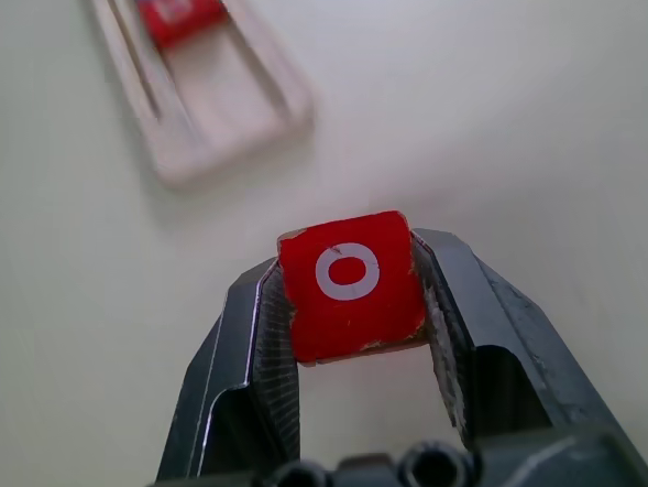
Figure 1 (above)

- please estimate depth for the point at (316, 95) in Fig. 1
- 5.9 inches.
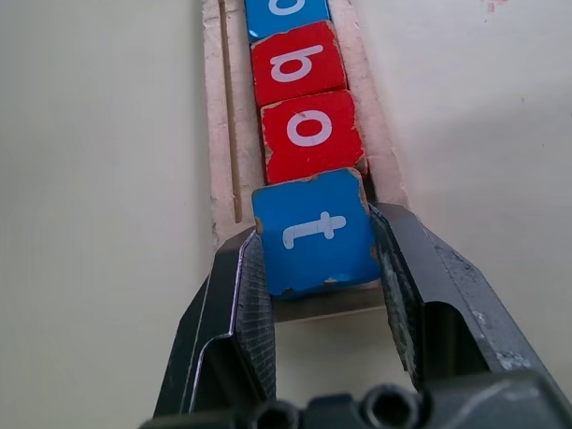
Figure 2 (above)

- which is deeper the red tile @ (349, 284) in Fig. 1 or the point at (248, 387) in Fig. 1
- The red tile @ (349, 284) in Fig. 1.
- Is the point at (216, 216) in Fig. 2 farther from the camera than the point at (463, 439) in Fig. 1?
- Yes.
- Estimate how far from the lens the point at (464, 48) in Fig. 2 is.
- 5.2 inches.
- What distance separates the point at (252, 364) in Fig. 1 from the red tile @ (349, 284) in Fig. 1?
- 1.4 inches.
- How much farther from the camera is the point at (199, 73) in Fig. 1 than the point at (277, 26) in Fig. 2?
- 1.0 inches.
